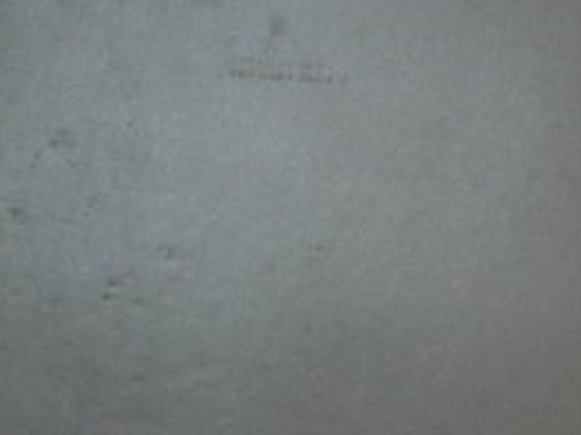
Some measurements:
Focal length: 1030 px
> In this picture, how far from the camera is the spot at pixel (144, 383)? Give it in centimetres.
18.5 centimetres
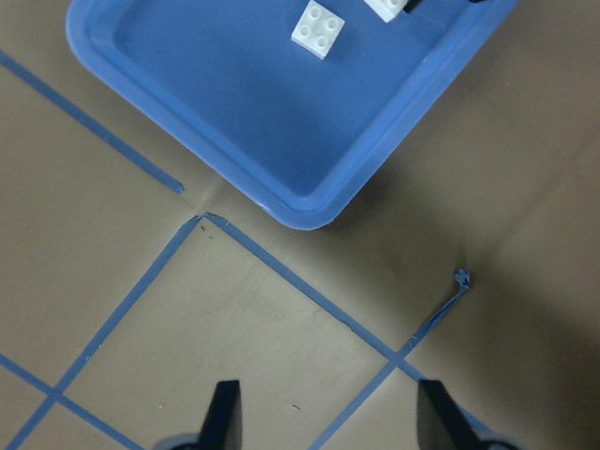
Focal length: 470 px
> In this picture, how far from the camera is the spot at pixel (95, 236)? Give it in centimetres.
43.0 centimetres
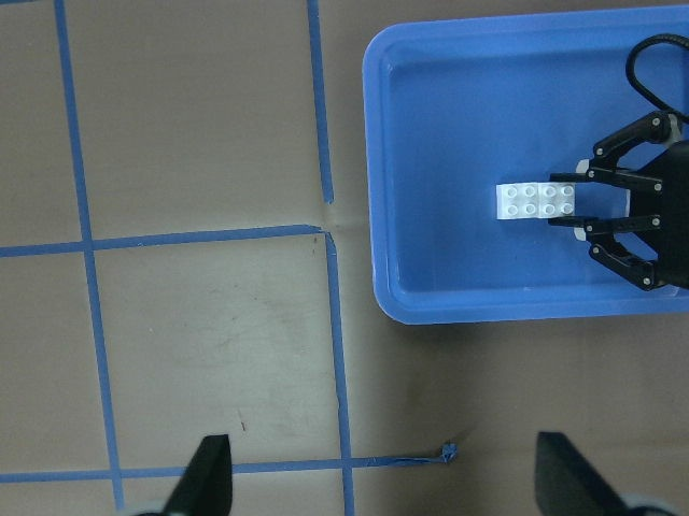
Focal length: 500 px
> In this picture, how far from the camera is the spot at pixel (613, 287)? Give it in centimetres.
47.3 centimetres
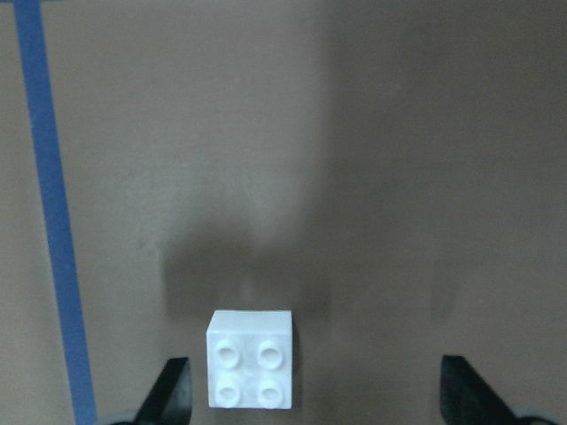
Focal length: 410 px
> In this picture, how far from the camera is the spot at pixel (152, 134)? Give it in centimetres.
15.9 centimetres
